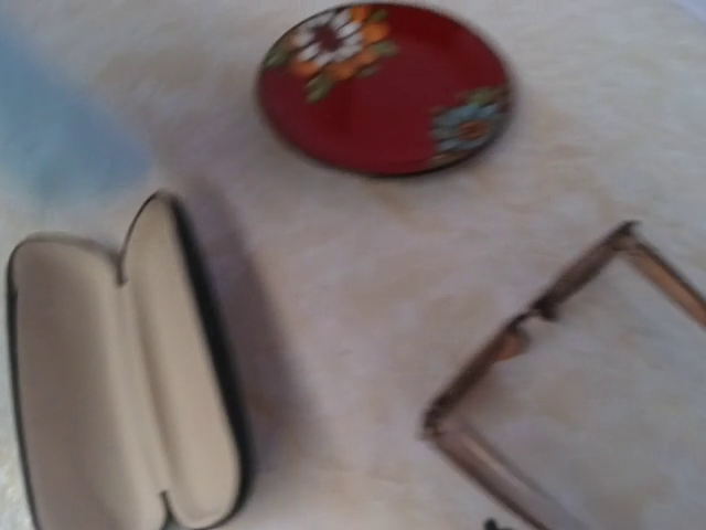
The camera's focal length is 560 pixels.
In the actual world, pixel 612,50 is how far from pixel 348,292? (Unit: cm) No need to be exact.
Roughly 28 cm.
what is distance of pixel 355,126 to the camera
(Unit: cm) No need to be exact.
I'd say 33 cm.
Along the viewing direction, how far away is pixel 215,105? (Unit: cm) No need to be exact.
About 36 cm from the camera.
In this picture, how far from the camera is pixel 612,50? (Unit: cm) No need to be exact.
38 cm, roughly.
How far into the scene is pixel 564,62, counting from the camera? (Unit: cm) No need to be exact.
I'd say 37 cm.
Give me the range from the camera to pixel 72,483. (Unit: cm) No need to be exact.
About 22 cm from the camera.
